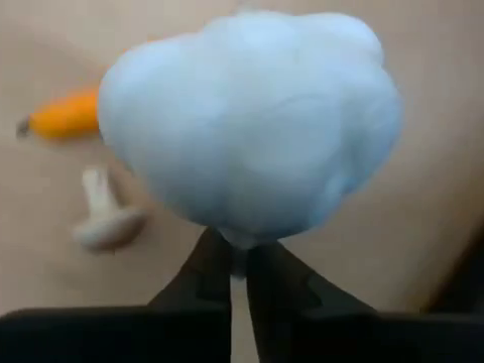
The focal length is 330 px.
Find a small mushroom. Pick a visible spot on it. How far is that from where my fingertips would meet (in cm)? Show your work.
Where the fingertips would meet: pixel (245, 240), depth ≈ 10.9 cm
Small mushroom: pixel (112, 227), depth ≈ 14.8 cm
Forward = object depth - fingertip depth = 14.8 - 10.9 = 3.9 cm
Right of the fingertips ≈ -5.6 cm
Down from the fingertips ≈ 0.1 cm
Distance = √(forward² + right² + down²) = √(3.9² + (-5.6)² + 0.1²) = 6.8 cm
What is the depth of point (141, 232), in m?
0.15
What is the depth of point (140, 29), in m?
0.13
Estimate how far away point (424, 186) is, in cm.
14.6
